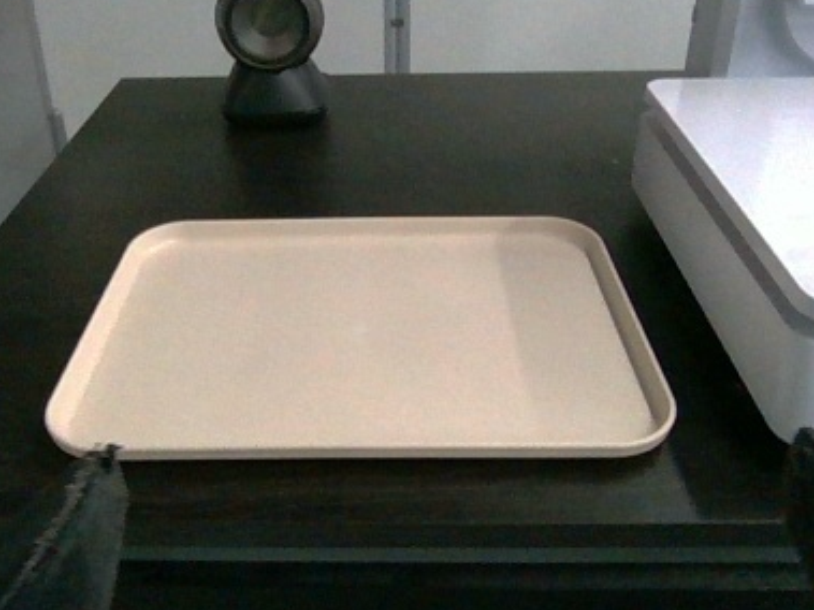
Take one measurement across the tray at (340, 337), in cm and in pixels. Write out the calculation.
True size: about 30.0 cm
Opposite edges: (80, 339), (642, 336)
Size in pixels = sqrt((642 - 80)^2 + (339 - 336)^2) = 562 px
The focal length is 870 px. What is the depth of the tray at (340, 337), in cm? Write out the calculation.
Depth = focal length * true size / size in pixels = 870 * 30.0 / 562 = 46.4 cm
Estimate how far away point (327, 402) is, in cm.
43.6
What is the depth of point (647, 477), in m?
0.384
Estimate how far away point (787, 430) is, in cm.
37.3
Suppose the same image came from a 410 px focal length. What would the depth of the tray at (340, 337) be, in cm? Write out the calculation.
Depth = focal length * true size / size in pixels = 410 * 30.0 / 562 = 21.9 cm
